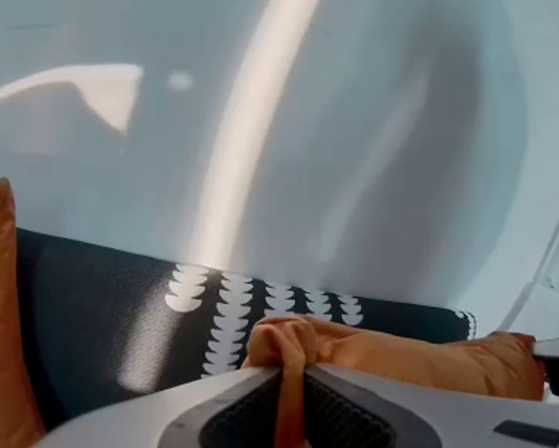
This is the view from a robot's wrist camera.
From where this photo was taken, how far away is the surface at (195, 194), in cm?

About 31.2 cm

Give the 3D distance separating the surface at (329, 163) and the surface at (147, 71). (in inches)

About 11.5 in

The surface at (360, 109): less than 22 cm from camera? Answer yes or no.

No

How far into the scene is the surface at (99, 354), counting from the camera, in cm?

About 23.6 cm

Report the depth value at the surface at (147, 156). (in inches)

About 11.2 in

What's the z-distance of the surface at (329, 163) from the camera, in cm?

About 33.4 cm

